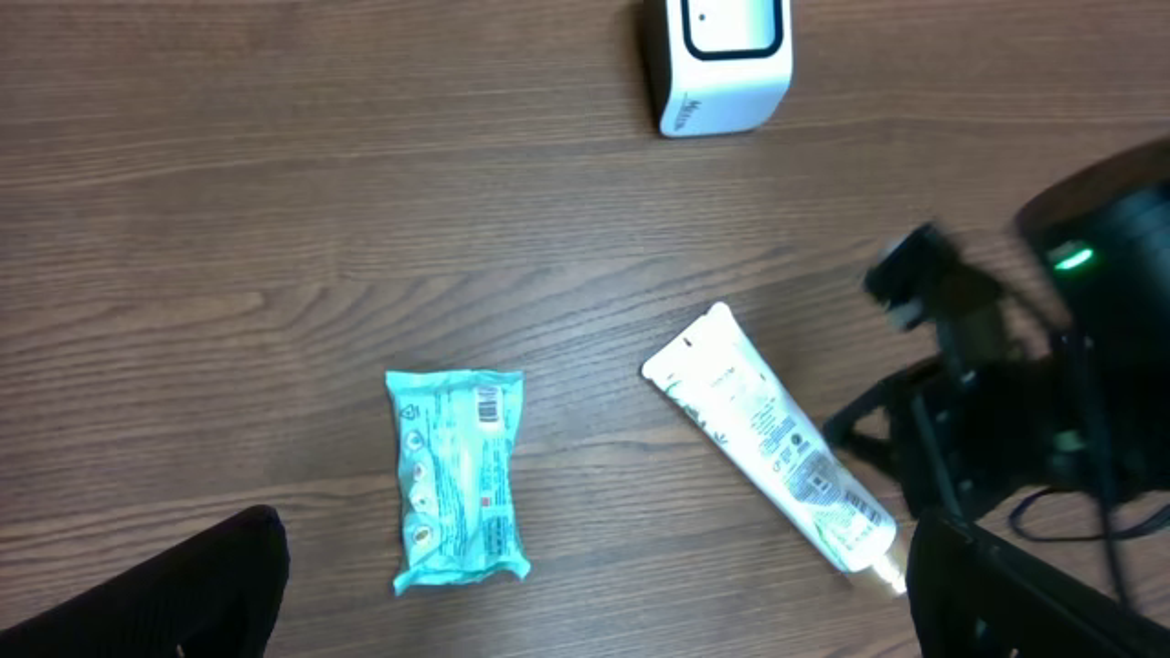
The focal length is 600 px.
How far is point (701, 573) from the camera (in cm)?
39.3
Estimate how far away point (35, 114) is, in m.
0.373
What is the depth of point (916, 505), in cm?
27.2
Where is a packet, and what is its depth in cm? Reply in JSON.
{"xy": [457, 408], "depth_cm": 36.7}
